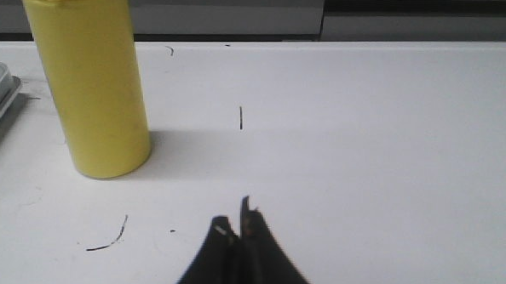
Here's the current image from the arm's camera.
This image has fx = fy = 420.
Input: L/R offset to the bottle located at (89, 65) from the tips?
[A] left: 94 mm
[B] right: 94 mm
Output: [A]
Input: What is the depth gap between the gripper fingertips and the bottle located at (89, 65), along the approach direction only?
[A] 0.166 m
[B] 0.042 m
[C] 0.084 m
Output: [A]
